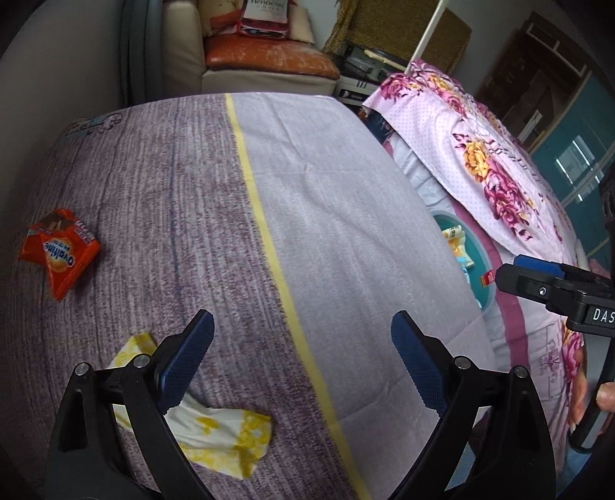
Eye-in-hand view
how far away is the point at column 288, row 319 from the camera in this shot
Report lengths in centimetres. 19.0 centimetres.
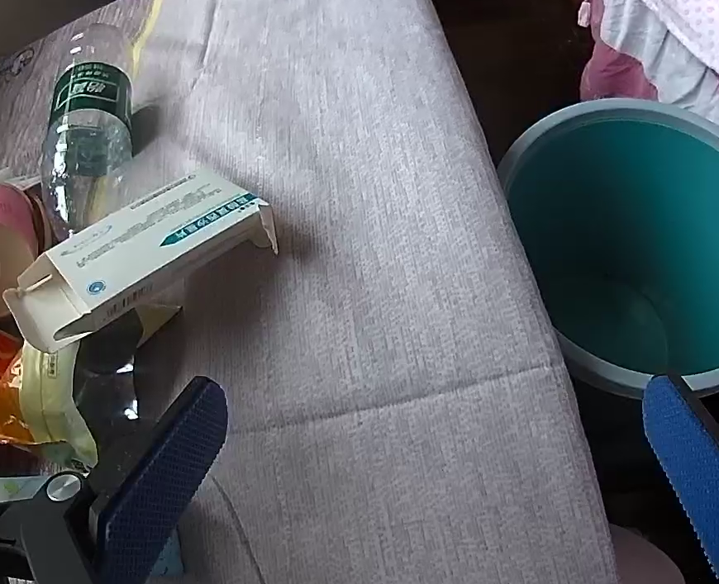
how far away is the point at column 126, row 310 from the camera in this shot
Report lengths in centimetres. 21.1 centimetres.
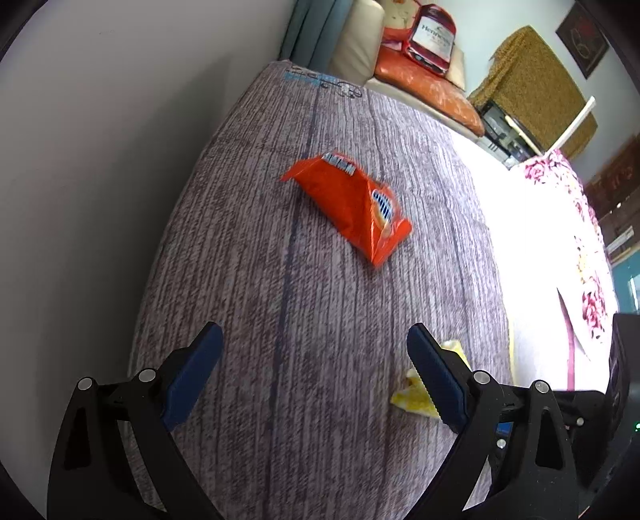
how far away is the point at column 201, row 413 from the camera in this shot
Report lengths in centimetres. 10.7 centimetres.
